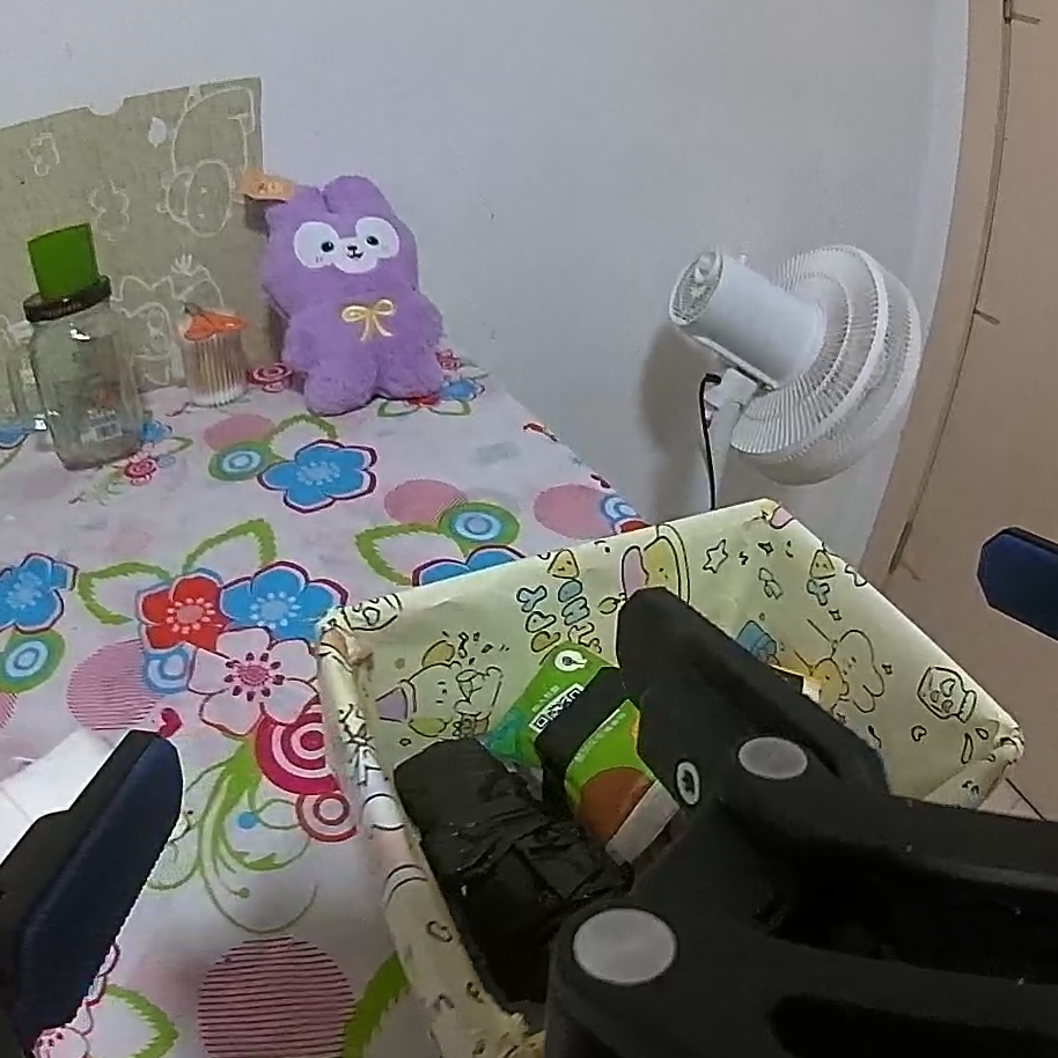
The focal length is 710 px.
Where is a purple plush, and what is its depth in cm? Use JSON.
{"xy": [336, 261], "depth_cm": 54.7}
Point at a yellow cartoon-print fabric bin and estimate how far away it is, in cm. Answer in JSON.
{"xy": [426, 662], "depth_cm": 24.8}
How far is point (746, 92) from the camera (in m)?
0.689
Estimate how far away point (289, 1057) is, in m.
0.191
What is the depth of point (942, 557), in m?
1.074
